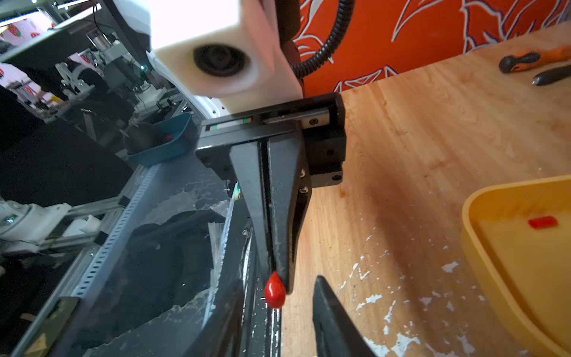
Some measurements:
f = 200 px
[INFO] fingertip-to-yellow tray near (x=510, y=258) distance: 32.3 centimetres
